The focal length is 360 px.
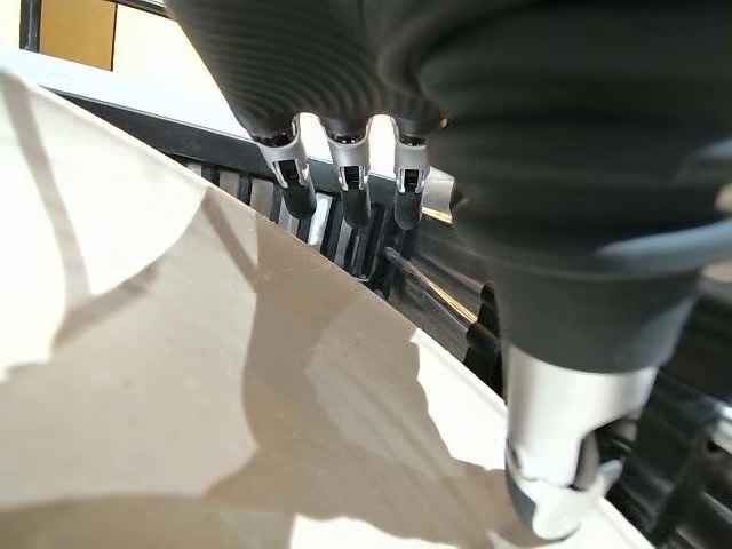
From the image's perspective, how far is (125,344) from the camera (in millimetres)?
131

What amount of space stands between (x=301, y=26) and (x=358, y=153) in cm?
10.1

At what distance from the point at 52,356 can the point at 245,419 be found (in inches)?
2.60

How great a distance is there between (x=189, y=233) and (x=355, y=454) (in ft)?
0.38

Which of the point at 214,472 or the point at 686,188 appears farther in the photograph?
the point at 214,472

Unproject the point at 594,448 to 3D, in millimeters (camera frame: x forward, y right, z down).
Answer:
(76, 46, 33)

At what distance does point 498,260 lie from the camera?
6.1 centimetres

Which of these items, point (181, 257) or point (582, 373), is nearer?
point (582, 373)

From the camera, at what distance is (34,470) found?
0.10 meters

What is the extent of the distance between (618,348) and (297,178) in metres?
0.14

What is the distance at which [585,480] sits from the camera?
81mm

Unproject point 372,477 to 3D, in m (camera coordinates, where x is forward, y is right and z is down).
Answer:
(0.132, -0.001, 0.067)

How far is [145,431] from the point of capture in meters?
0.12

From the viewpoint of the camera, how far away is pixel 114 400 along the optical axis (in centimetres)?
11.8

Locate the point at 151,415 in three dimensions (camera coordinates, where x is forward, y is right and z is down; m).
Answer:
(0.119, -0.074, 0.040)

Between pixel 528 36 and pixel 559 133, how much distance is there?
0.040 feet

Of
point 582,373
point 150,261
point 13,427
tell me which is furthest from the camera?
point 150,261

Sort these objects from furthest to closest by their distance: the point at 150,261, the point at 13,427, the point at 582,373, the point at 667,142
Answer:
1. the point at 150,261
2. the point at 13,427
3. the point at 582,373
4. the point at 667,142

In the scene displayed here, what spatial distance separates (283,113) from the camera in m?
0.09

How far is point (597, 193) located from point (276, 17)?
0.192 ft

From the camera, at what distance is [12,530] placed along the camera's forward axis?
3.55 inches

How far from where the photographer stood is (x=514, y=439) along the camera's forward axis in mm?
86

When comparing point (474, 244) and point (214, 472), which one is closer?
point (474, 244)
